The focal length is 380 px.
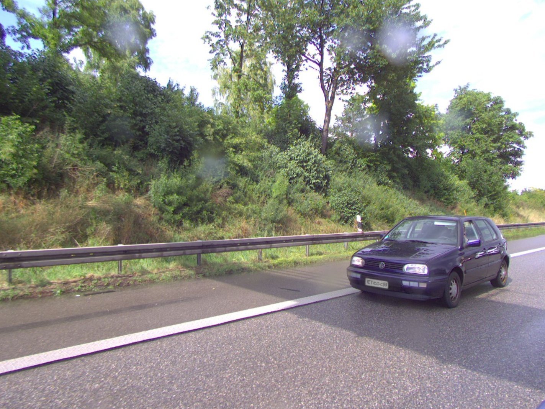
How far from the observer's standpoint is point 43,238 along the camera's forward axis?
9.27 meters

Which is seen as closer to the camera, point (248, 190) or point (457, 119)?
point (248, 190)

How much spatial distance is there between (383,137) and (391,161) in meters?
2.10

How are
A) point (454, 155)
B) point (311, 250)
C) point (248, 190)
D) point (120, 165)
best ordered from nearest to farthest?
1. point (120, 165)
2. point (311, 250)
3. point (248, 190)
4. point (454, 155)

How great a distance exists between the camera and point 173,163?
14.2 m

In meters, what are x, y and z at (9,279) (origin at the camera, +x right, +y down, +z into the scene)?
(-4.70, 1.28, 6.54)

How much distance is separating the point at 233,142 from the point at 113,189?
5.72 m

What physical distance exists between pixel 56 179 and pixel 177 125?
474 cm

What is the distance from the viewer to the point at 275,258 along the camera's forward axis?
10820 mm

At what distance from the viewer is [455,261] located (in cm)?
607

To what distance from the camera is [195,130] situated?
49.5 feet

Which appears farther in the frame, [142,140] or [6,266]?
[142,140]

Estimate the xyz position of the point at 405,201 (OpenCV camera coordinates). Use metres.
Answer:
(8.20, -0.18, 24.10)

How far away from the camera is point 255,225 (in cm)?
1429

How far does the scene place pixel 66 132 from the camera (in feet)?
39.4

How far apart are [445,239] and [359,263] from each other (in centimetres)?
245

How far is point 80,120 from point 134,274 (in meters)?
7.17

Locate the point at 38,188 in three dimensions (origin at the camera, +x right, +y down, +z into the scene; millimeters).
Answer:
(-6949, -467, 10944)

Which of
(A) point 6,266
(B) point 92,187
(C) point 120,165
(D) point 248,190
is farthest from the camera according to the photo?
(D) point 248,190

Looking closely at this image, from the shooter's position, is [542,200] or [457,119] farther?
[542,200]

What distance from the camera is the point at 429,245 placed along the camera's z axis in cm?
630

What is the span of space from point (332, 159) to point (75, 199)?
1504cm

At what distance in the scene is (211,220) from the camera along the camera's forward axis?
1337 cm
